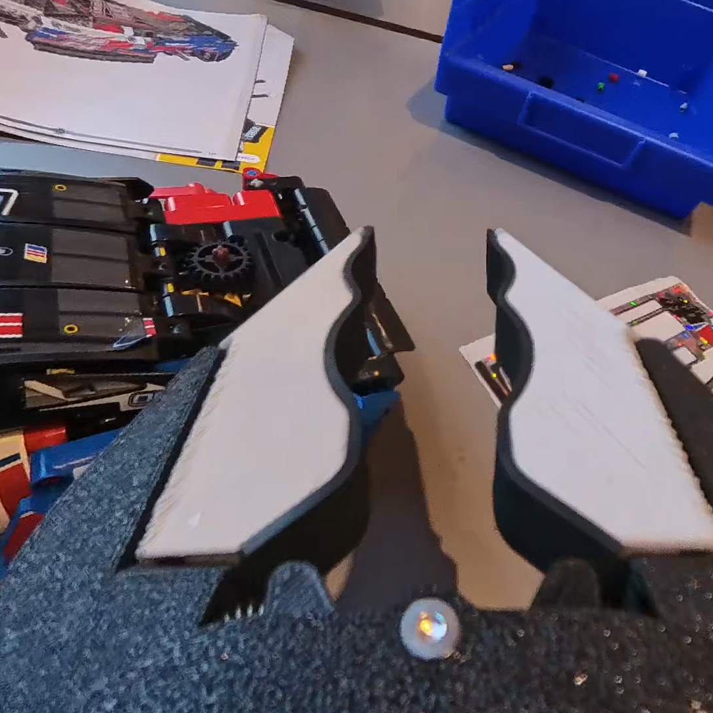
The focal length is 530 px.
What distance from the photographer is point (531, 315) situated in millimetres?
98

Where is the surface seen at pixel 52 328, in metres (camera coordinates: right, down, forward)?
(-0.069, -0.008, 0.135)

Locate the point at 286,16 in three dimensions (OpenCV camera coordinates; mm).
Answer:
(-58, -288, 428)

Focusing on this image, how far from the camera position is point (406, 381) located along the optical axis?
222 mm

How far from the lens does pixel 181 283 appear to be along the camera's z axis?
16.8 centimetres

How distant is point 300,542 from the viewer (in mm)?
72

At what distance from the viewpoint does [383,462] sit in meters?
0.20

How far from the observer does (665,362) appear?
3.33 inches

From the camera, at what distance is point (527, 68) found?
44.5 centimetres

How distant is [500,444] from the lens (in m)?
0.08

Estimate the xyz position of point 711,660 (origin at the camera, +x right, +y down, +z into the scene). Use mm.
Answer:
(34, 28, 49)

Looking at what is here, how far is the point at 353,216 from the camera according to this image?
282mm
